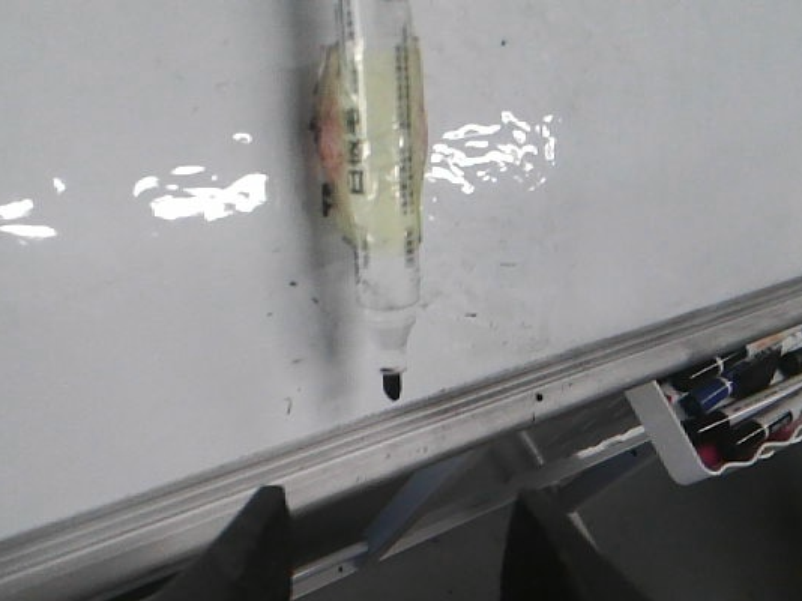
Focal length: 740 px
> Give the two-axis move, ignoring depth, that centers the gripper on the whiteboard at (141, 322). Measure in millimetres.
61 mm left and 12 mm up.
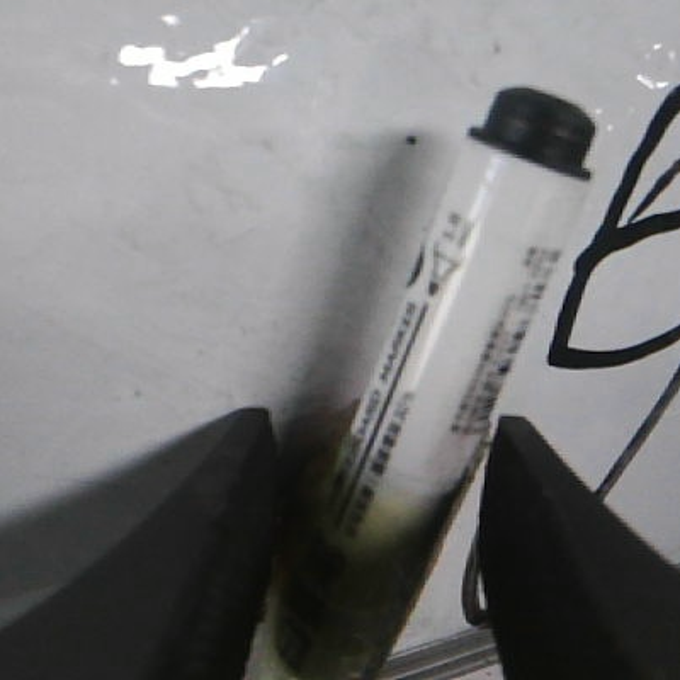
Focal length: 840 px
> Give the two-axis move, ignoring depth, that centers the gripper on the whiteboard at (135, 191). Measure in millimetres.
30 mm left and 41 mm up.
